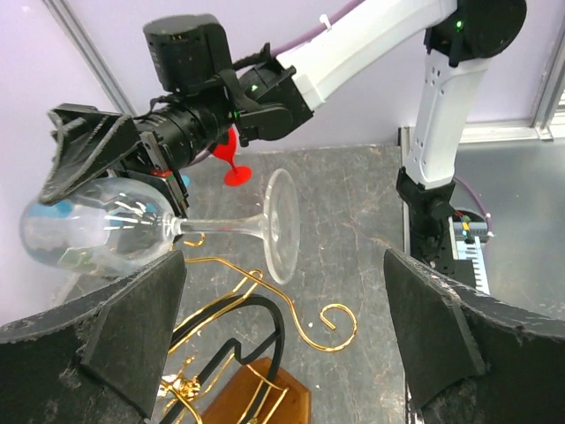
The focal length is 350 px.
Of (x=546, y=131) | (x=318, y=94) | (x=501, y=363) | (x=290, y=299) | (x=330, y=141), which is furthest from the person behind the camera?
(x=330, y=141)

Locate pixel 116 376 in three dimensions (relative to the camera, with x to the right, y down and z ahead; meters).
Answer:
(-0.045, 0.043, 0.088)

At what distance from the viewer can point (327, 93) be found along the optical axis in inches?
14.06

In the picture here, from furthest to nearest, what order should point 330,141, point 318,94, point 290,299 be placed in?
point 330,141 → point 290,299 → point 318,94

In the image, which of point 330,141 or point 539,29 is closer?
point 539,29

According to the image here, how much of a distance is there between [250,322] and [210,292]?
11.0 centimetres

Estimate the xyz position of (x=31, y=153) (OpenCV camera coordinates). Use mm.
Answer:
(-524, -119, 696)

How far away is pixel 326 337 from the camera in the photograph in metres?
0.556

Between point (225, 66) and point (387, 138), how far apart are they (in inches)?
25.95

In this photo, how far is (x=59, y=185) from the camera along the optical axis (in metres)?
0.214

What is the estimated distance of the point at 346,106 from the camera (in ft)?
2.768

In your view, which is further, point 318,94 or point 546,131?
point 546,131

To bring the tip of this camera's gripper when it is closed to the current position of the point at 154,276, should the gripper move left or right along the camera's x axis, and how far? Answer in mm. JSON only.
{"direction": "left", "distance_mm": 42}

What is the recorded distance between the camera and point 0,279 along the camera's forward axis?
62.7cm

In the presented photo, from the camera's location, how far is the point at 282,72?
1.111 feet

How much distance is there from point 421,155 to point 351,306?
271 mm

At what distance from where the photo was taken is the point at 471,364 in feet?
0.256

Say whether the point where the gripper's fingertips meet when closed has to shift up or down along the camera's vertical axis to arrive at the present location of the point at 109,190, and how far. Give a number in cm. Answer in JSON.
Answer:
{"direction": "up", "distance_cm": 3.3}

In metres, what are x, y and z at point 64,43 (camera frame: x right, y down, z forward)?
(-0.512, -0.385, 0.781)

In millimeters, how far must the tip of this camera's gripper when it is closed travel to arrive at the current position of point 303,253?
533

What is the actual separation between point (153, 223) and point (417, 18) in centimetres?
32.2

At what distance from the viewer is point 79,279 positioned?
766mm

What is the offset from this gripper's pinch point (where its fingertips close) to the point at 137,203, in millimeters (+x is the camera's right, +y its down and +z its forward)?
(-95, -24, 72)

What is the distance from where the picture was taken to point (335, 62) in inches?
13.57

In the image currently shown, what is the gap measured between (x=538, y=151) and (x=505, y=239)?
255 mm

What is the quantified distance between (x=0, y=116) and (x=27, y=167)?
102 millimetres

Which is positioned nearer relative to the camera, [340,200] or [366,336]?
[366,336]
